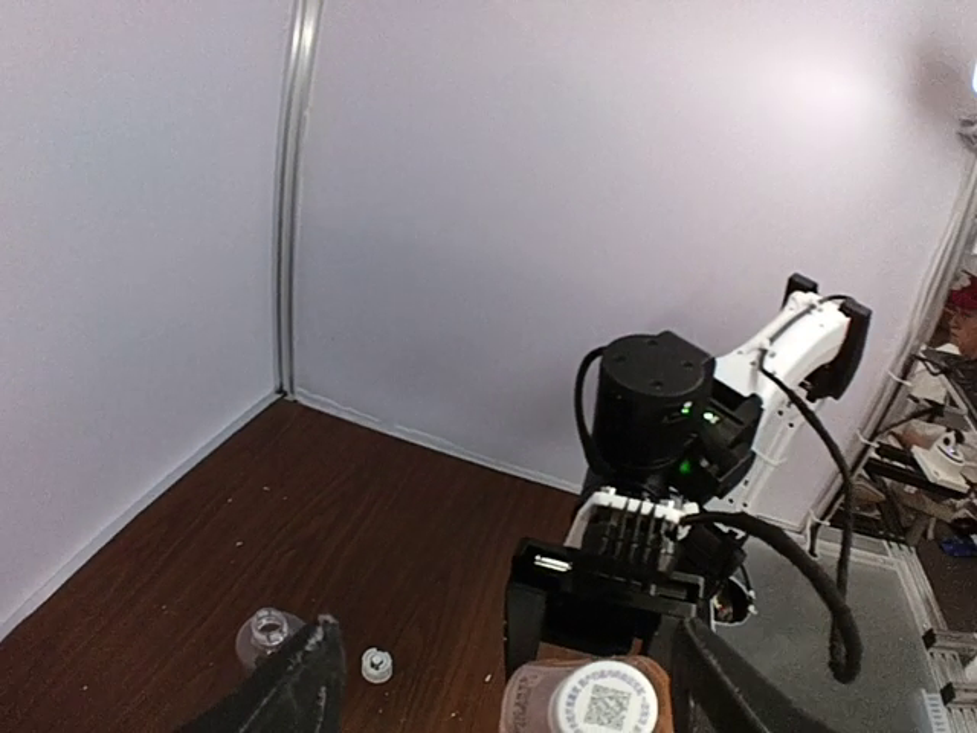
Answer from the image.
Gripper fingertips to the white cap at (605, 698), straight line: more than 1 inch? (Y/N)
Y
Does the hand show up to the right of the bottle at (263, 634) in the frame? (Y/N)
Y
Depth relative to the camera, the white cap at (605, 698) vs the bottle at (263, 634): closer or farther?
Closer
